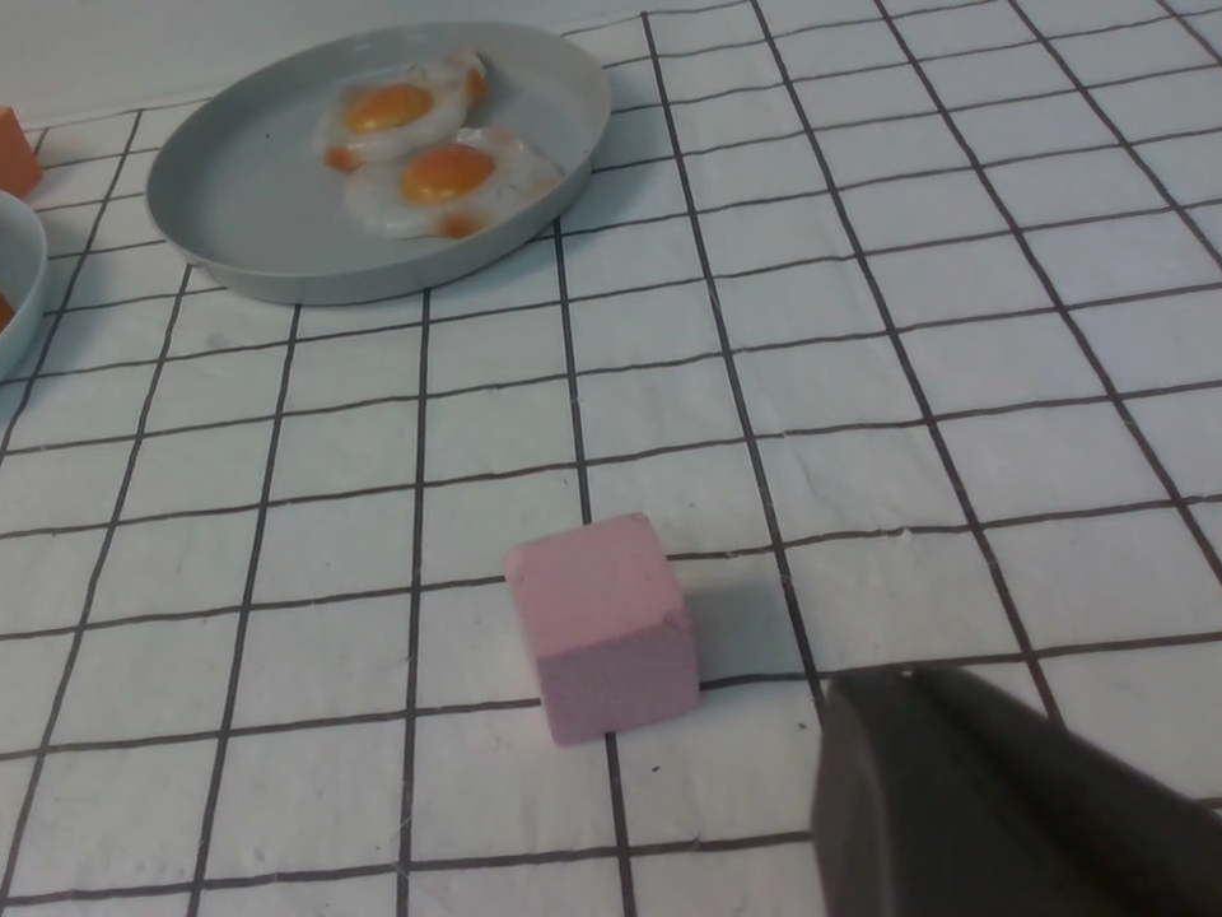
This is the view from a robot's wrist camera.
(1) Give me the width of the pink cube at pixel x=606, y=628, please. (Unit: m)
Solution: 0.03 metres
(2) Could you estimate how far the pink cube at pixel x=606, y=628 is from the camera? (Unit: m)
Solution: 0.25 metres
